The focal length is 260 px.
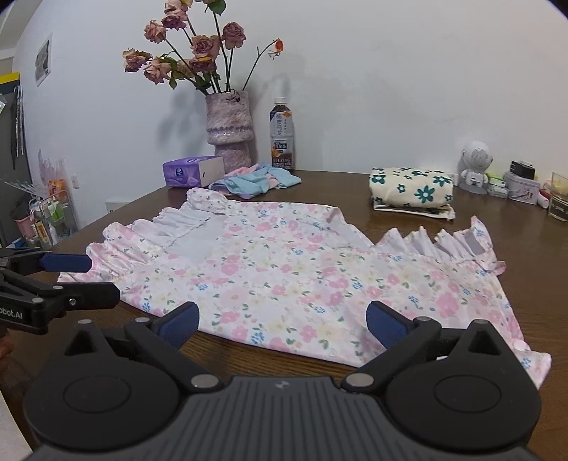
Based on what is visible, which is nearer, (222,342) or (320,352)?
(320,352)

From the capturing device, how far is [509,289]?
0.22 meters

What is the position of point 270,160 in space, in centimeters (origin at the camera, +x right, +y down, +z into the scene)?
(-4.1, -24.3, 79.0)

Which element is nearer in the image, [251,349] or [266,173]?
[251,349]

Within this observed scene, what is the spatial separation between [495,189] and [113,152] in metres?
1.48

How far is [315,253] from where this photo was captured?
313mm

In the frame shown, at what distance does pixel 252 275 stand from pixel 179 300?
0.260 ft

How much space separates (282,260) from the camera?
0.30 m

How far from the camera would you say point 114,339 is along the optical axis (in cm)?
6.8

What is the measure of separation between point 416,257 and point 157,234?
0.34 m

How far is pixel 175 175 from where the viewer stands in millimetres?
630

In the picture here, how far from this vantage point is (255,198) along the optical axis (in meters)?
0.52

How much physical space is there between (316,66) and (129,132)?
831mm

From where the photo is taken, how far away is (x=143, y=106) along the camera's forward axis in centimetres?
86.7

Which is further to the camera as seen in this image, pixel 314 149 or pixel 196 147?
pixel 196 147

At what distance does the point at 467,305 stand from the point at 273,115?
0.63 m

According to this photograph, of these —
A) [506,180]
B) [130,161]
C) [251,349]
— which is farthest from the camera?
[130,161]

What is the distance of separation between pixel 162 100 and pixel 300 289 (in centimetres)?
94.3

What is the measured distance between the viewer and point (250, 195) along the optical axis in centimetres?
52.0

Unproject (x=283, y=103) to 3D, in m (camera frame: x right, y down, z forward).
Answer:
(-0.002, -0.368, 0.652)

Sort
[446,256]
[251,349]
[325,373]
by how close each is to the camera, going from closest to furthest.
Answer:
[325,373] < [251,349] < [446,256]

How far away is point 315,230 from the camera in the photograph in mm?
356

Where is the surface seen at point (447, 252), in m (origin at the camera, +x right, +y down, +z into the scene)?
(0.204, 0.016, 0.287)
